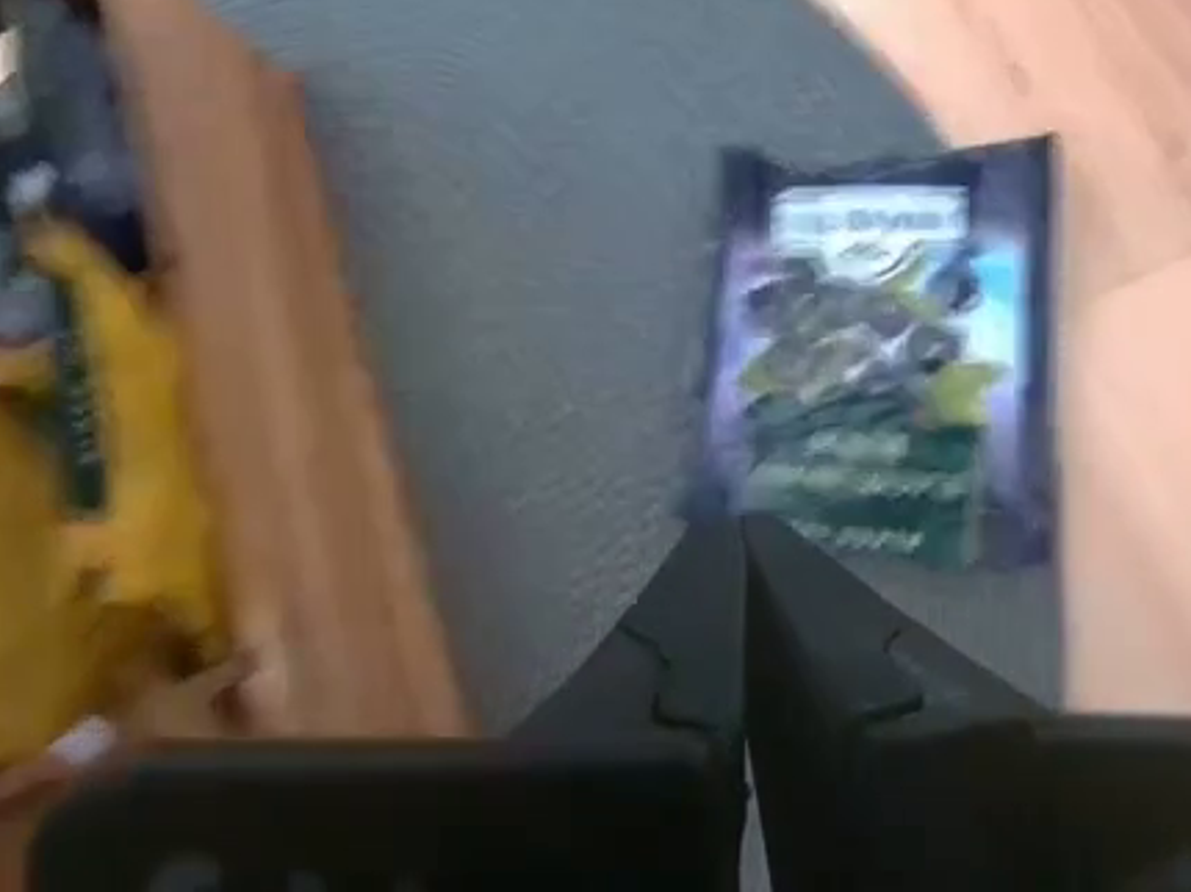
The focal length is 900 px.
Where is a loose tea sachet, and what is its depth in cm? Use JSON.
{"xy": [882, 380], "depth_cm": 16.2}
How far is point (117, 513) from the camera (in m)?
0.128
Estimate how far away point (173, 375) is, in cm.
15.4
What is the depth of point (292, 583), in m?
0.150
